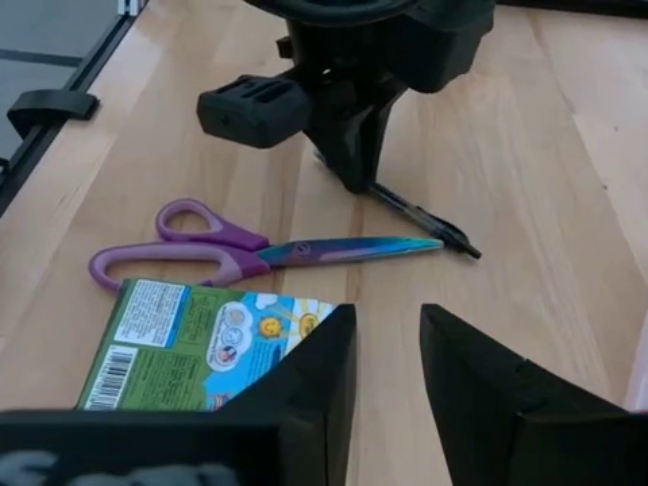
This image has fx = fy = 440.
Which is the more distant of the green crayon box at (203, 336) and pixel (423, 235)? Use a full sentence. Of the two, the green crayon box at (203, 336) and pixel (423, 235), the farther is pixel (423, 235).
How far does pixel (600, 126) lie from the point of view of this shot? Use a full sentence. The camera sees pixel (600, 126) at a depth of 37.4 centimetres.
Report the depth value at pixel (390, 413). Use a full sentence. The distance from the camera to pixel (390, 413) is 21.9 centimetres.
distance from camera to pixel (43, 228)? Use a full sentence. In this image, the depth of pixel (43, 228) is roughly 28.1 centimetres.
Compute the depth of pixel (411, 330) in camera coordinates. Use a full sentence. The distance from the camera to pixel (411, 330) is 24.8 centimetres.
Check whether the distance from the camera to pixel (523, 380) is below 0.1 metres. Yes.
